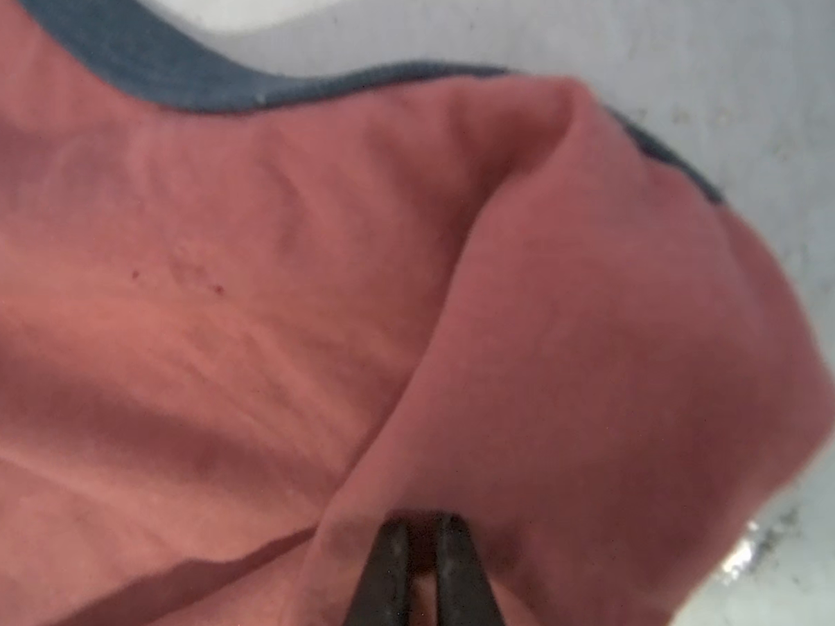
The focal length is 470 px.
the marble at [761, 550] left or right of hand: Right
